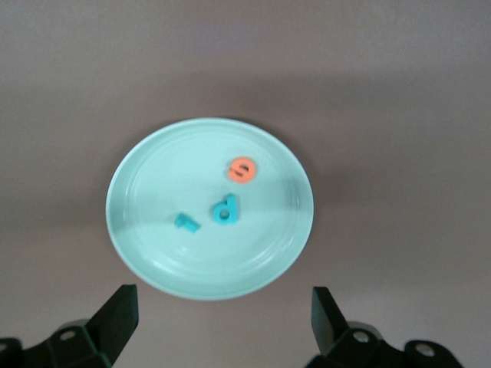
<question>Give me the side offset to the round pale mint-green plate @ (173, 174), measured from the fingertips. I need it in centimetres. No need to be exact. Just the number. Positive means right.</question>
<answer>-6</answer>
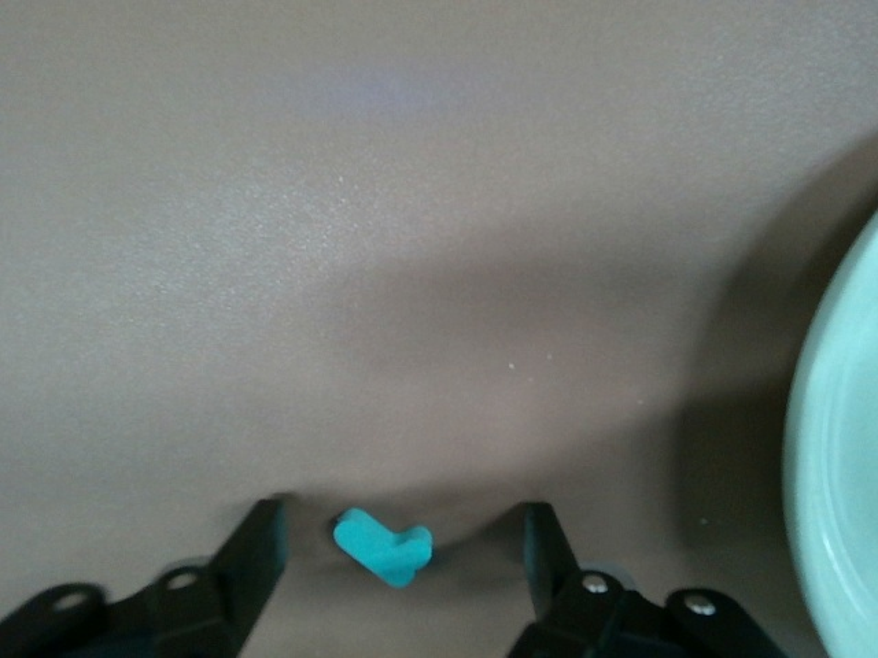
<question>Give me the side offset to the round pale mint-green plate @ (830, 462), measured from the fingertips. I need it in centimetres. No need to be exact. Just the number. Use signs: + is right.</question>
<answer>+10</answer>
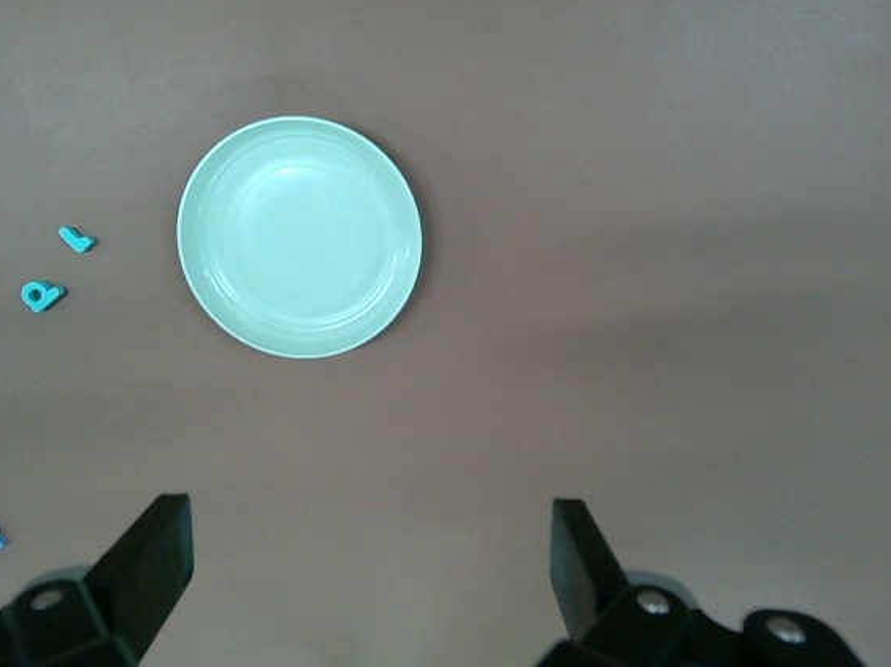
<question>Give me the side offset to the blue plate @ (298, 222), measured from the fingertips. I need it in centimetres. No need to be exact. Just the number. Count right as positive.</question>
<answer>-9</answer>
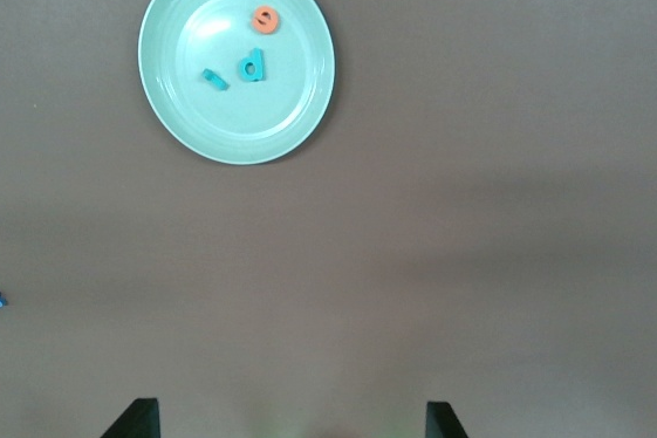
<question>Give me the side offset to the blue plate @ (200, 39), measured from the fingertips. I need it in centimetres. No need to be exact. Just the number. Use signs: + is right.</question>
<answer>-12</answer>
